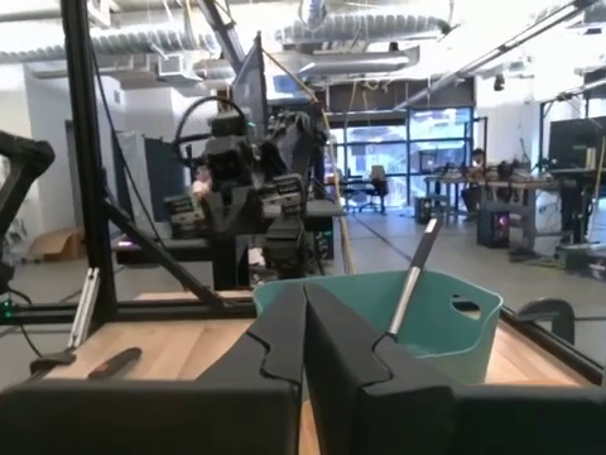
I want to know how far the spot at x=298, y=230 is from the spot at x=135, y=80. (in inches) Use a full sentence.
The actual distance between the spot at x=298, y=230 and the spot at x=135, y=80 is close to 207 inches.
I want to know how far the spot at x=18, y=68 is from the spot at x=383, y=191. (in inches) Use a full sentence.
The actual distance between the spot at x=18, y=68 and the spot at x=383, y=191 is close to 178 inches.
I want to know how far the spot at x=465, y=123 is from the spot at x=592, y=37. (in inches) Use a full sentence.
The actual distance between the spot at x=465, y=123 and the spot at x=592, y=37 is close to 60 inches.
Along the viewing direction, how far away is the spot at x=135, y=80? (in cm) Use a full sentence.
Measured from the camera, the spot at x=135, y=80 is 512 centimeters away.
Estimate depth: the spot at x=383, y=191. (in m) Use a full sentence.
From where the picture was taken, the spot at x=383, y=191 is about 5.37 meters away.
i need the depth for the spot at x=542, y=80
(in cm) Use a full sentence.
In camera coordinates, the spot at x=542, y=80 has a depth of 502 centimeters.
